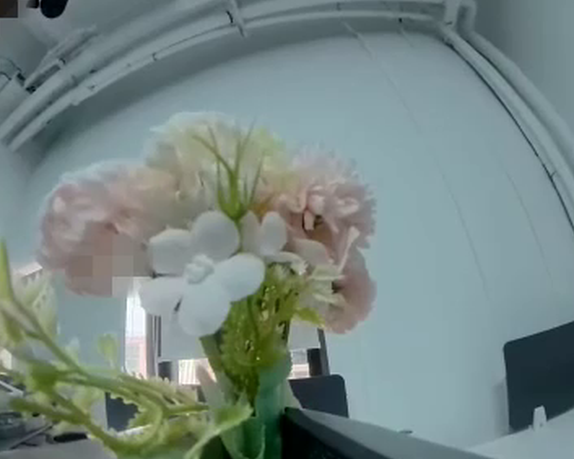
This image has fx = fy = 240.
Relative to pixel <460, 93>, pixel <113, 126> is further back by 38.3 centimetres.
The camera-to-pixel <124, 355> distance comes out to 82.7 centimetres.
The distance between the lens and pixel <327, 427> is 6.8 centimetres.
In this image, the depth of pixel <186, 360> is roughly 92.6 centimetres.
